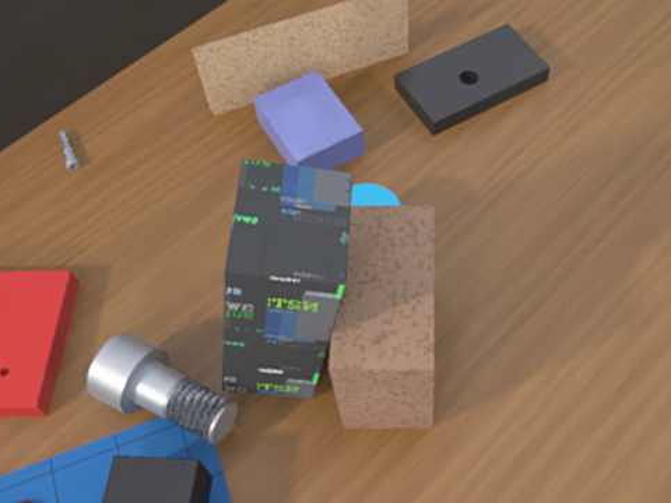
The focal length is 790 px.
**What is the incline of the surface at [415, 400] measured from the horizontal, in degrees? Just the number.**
90

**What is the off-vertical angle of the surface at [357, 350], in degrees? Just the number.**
90

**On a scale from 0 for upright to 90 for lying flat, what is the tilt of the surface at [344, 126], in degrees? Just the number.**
90

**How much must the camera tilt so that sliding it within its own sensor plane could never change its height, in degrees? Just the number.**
32

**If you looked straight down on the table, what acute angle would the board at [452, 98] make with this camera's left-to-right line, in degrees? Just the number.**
28

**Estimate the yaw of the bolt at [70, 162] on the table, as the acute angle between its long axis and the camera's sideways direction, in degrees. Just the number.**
67

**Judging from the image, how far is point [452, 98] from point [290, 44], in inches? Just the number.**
3.6

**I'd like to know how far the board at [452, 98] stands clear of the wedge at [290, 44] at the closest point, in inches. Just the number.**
0.8

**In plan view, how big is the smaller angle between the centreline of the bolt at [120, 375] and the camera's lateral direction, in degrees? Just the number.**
30

